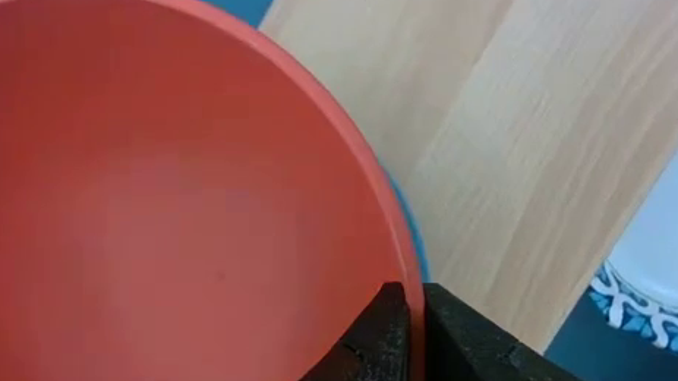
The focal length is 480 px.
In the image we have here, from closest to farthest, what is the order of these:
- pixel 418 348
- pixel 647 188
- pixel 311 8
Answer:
1. pixel 418 348
2. pixel 647 188
3. pixel 311 8

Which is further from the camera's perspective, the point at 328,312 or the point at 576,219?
the point at 576,219

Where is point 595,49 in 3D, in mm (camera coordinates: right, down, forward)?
(110, -61, 199)

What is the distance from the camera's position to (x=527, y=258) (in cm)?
19.7

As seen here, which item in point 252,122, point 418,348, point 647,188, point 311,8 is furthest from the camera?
point 311,8

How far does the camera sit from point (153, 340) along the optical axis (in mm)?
147

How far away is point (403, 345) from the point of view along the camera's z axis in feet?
0.239

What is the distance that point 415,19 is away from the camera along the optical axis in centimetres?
22.9

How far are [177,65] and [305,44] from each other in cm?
13.6

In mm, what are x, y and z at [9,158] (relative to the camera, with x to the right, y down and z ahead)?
(-91, -8, 138)

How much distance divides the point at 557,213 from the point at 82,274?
17.8cm

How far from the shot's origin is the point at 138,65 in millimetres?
122

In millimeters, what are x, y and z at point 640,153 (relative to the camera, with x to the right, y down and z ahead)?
(124, -16, 187)

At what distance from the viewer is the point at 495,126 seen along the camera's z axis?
20.9 centimetres

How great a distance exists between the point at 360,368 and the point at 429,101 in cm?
17.4

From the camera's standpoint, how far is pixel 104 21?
0.366 ft

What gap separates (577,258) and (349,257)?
4.69 inches

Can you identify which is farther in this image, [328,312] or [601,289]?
[601,289]

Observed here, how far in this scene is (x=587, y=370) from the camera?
0.302 meters

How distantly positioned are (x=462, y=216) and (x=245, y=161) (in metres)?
0.112

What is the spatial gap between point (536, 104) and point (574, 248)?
64 mm

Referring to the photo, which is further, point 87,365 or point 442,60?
point 442,60

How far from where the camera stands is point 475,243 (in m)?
0.205
